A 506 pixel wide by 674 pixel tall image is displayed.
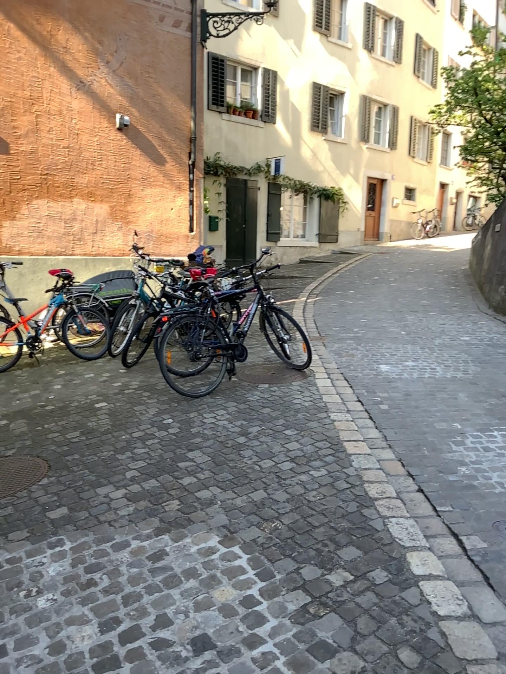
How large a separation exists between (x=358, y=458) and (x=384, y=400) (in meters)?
1.22

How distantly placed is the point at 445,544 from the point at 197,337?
2842mm

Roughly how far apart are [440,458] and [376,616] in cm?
161

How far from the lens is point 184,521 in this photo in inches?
109

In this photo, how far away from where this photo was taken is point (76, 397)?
4.88 metres

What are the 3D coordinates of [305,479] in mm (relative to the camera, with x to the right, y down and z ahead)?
(289, 807, 3154)

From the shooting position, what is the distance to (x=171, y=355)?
476 centimetres

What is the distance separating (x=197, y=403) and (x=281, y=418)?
804 millimetres

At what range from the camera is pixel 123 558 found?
250 centimetres

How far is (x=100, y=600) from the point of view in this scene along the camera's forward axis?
2227 millimetres

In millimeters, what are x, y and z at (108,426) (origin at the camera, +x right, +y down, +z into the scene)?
(-1078, 676, 4164)

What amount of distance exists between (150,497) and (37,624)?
3.19ft

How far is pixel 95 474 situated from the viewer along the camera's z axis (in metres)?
3.39

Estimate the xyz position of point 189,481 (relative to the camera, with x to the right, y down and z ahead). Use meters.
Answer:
(-0.36, 0.83, 3.20)

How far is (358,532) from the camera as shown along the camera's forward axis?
2.60 meters

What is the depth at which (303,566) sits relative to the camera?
2.36 m

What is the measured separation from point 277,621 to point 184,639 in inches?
13.2

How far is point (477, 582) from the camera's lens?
2271 mm
